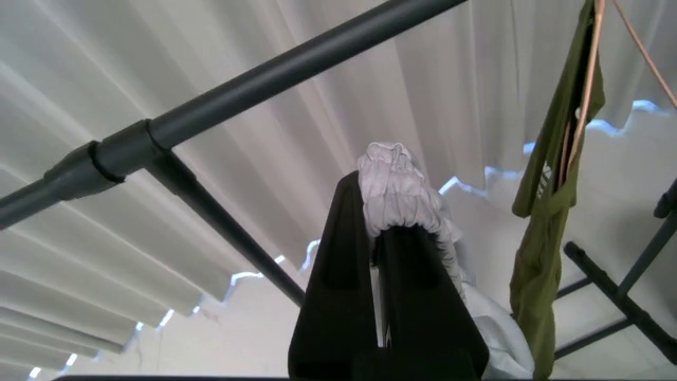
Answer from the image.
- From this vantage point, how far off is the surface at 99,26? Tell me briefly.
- About 733 mm.
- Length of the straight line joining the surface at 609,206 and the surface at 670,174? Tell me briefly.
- approx 241 mm
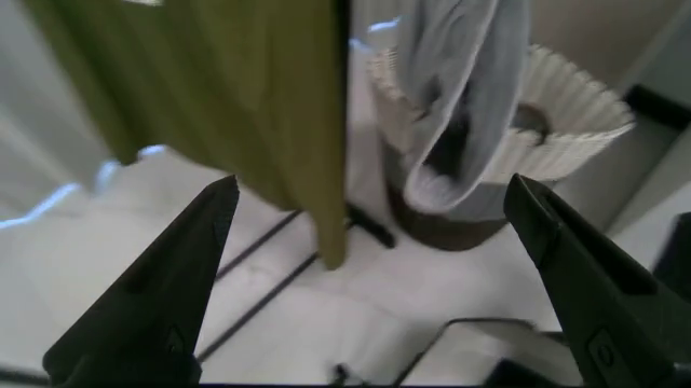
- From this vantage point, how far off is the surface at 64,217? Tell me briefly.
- About 1040 mm.
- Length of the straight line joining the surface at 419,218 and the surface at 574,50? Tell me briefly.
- approx 871 mm
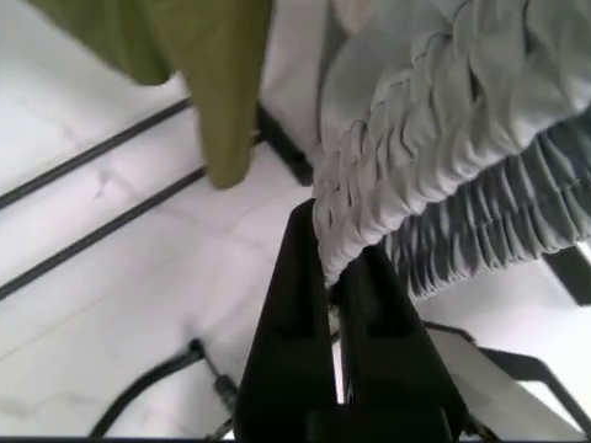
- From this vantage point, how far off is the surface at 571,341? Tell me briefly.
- About 830 mm.
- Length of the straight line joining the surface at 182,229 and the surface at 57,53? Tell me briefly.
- approx 447 mm
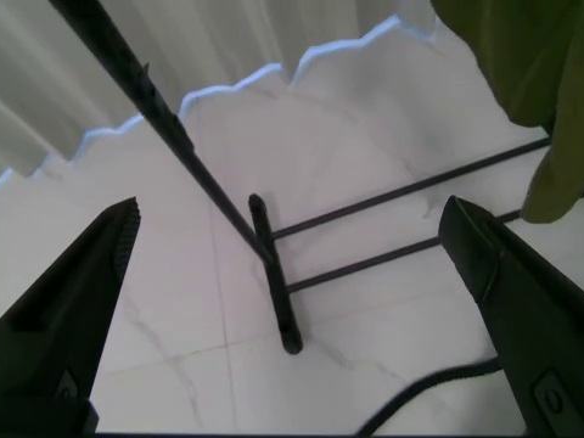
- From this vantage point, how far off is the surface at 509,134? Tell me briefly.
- About 968 mm.
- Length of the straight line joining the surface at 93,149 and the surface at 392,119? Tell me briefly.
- approx 960 mm
